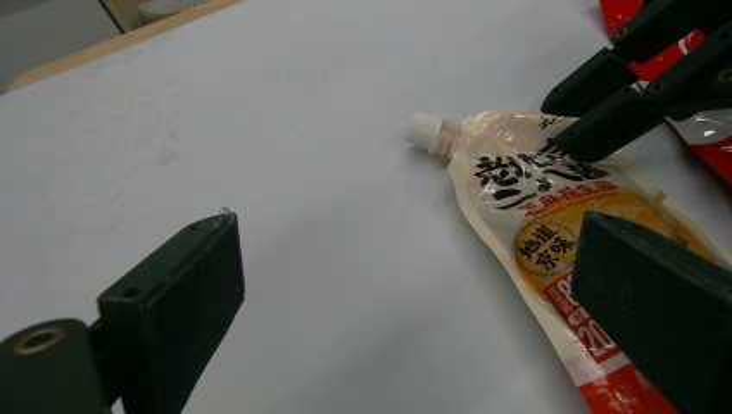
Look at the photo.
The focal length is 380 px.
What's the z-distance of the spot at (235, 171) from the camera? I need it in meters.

About 0.225 meters.

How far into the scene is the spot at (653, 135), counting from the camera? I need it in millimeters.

It's roughly 194 millimeters from the lens.

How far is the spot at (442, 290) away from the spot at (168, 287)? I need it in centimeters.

roughly 12.0 centimeters

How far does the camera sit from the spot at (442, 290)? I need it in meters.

It's roughly 0.161 meters from the lens.

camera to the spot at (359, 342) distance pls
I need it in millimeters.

Maybe 153 millimeters.

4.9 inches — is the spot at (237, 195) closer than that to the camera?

No

